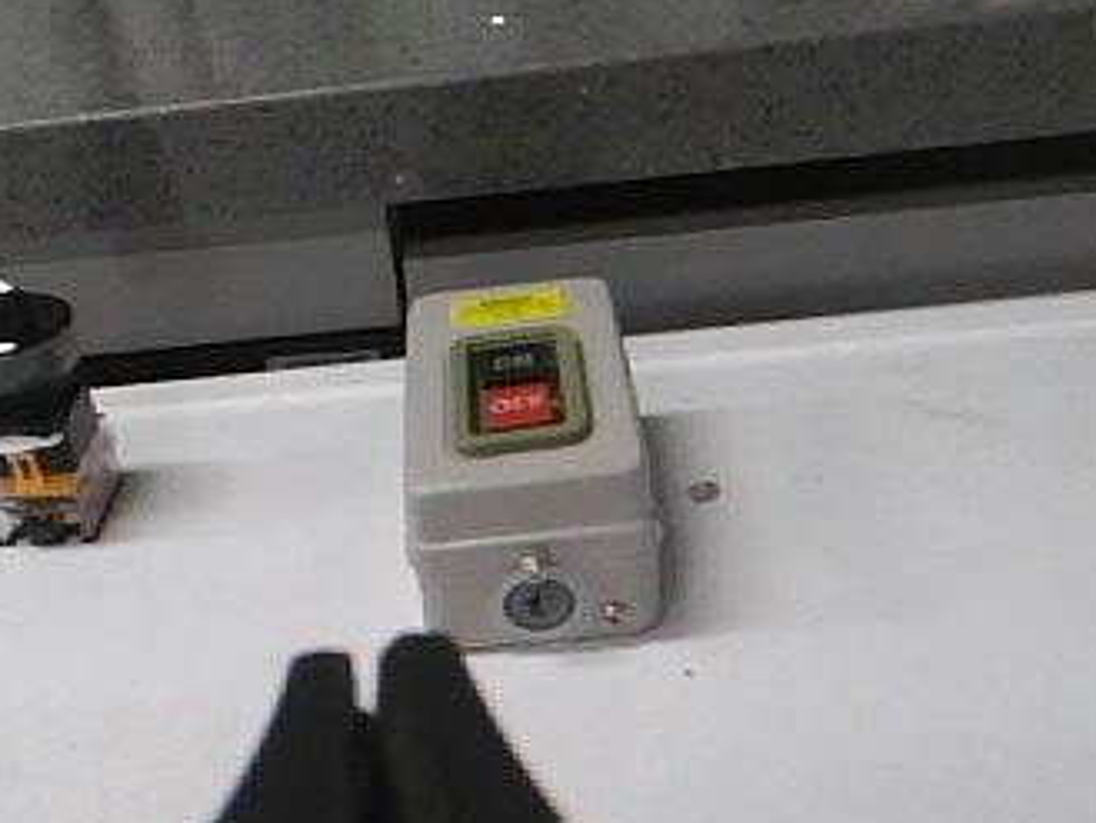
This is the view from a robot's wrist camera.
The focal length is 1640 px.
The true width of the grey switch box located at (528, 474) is 5.5 centimetres.
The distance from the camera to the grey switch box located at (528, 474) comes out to 37.2 centimetres.
